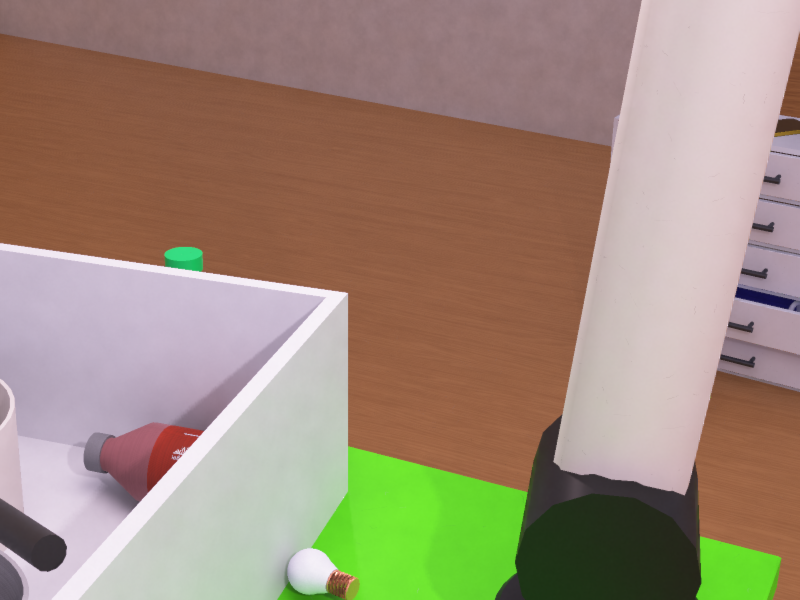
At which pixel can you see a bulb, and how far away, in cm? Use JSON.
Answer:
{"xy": [320, 575], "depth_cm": 89.8}

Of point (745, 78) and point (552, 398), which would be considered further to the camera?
point (552, 398)

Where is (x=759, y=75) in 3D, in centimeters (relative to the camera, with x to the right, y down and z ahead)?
(17.9, -11.2, 65.9)

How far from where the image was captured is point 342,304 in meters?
0.959

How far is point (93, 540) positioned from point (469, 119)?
3.458 metres

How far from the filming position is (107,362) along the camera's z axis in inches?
41.08

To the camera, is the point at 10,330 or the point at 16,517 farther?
the point at 10,330

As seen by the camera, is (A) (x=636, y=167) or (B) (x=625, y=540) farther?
(B) (x=625, y=540)

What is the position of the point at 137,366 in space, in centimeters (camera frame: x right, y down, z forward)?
(-20.6, 5.2, 103.6)

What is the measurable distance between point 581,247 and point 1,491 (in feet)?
8.182

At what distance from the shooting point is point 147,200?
3565 mm

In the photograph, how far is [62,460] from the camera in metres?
1.066

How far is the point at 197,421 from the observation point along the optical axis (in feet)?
3.410

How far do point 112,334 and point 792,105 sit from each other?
2.524 metres

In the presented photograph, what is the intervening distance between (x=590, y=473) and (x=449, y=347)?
200.9cm

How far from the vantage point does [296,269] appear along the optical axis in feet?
10.317

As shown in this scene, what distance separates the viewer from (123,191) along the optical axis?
3.627 meters

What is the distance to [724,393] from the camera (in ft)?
8.550
